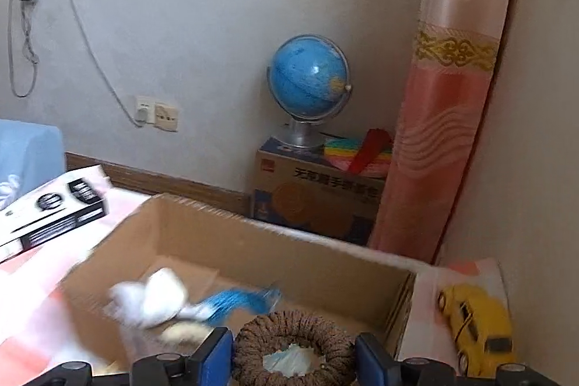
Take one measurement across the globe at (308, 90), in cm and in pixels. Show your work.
Actual size ≈ 19.1 cm
Endpoints: (273, 97), (350, 84)
Size in the image = √((350 - 273)² + (97 - 84)²) = 78 px
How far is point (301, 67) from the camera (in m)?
0.96
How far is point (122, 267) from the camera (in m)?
0.34
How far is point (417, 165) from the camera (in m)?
0.78
